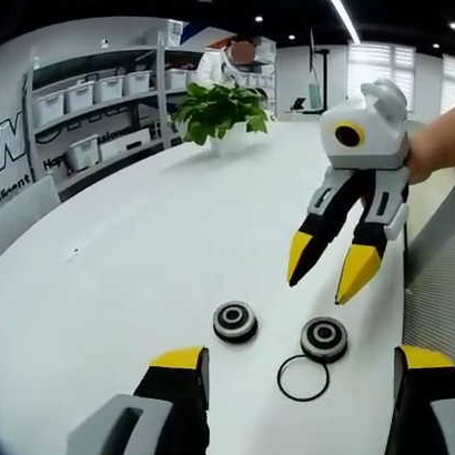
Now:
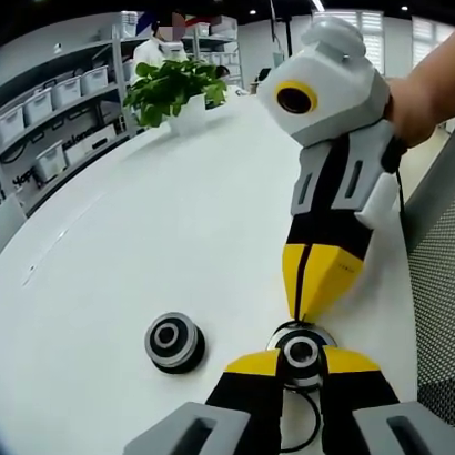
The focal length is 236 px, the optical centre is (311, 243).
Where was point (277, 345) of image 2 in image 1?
[309, 328]
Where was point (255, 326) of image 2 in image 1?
[294, 317]
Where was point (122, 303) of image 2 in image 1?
[184, 292]
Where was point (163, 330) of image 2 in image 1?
[230, 311]
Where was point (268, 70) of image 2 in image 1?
[302, 100]
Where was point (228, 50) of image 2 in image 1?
[265, 72]
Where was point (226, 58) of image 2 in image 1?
[263, 80]
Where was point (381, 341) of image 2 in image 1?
[377, 335]
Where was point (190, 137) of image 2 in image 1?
[231, 160]
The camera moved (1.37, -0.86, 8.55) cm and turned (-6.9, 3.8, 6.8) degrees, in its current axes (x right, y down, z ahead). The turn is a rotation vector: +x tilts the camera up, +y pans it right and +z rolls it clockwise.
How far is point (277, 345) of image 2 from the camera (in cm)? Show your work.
In image 1: (309, 328)
Lens distortion: too large to triangulate
Depth ≈ 12.8 cm
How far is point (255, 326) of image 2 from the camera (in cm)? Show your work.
In image 1: (294, 317)
Lens distortion: too large to triangulate
Depth ≈ 15.7 cm
